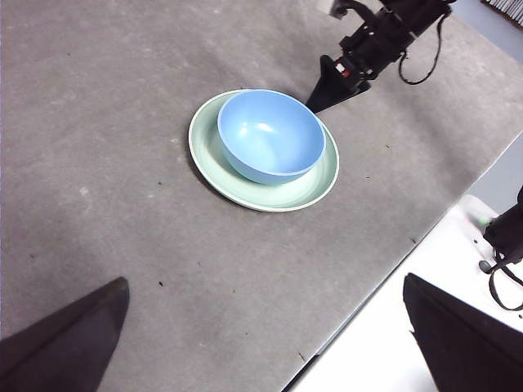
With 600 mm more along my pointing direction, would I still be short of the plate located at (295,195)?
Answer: no
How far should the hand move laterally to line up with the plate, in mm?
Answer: 35 mm right
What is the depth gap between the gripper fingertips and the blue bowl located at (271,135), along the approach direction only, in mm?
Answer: ~409 mm
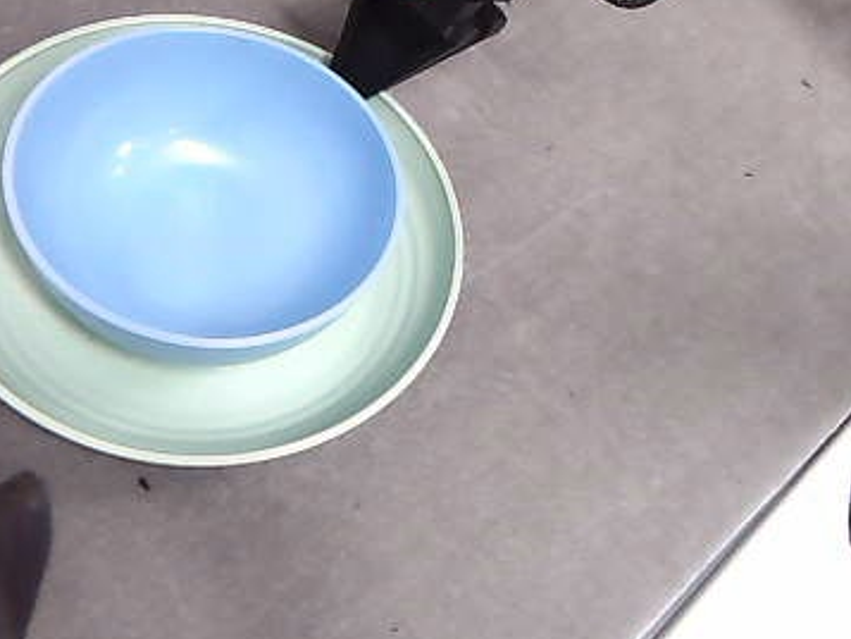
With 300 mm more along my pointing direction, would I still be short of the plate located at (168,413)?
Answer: no
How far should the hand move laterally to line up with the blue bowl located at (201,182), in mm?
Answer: 104 mm left
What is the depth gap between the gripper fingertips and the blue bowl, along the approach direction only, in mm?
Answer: ~316 mm
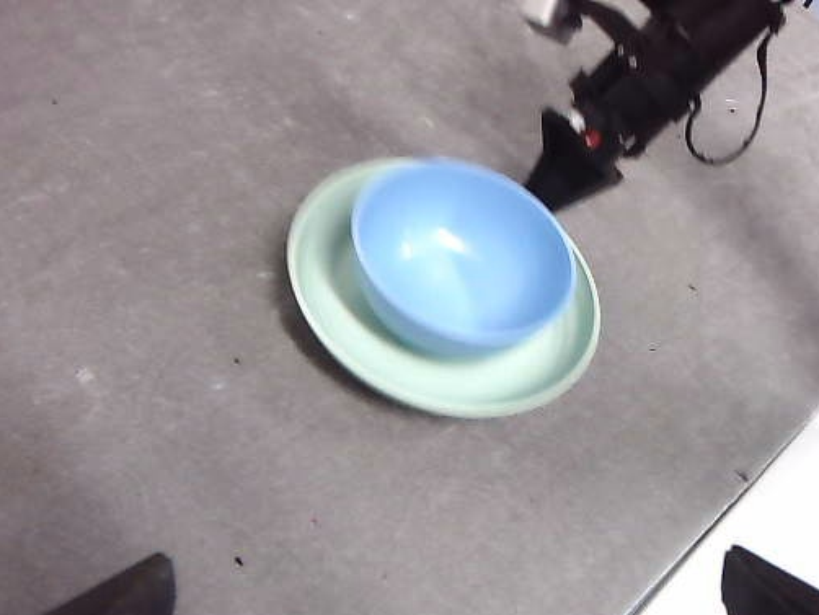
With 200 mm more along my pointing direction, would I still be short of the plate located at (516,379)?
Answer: yes
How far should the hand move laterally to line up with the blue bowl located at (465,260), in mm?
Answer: 9 mm right
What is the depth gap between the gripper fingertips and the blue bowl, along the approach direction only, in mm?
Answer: ~412 mm
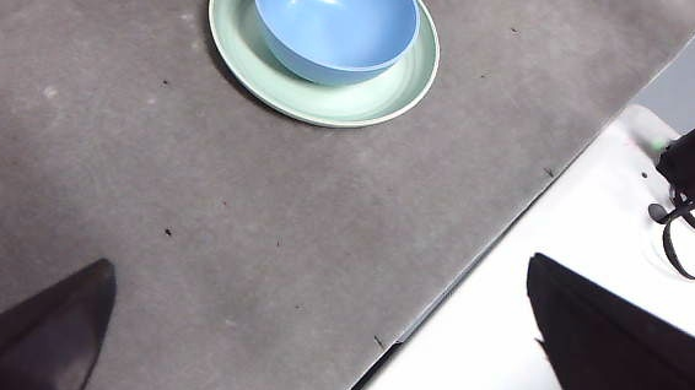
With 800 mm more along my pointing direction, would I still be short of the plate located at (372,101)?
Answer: no
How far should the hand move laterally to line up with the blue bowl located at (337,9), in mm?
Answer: 11 mm right
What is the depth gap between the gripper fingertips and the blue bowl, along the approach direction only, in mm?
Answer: ~411 mm
